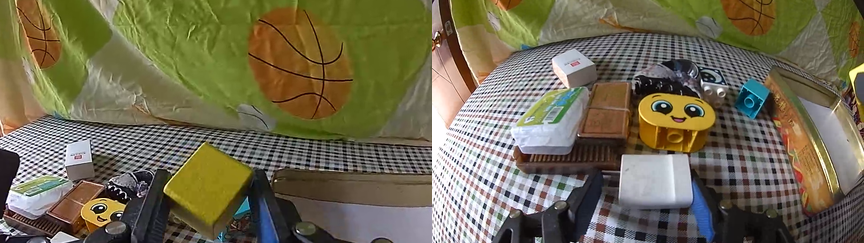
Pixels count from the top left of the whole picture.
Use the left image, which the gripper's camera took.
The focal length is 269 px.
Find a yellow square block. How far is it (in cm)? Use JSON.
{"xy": [207, 193], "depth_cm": 9.6}
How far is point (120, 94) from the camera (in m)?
0.487
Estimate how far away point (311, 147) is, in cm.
40.0
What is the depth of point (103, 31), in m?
0.458
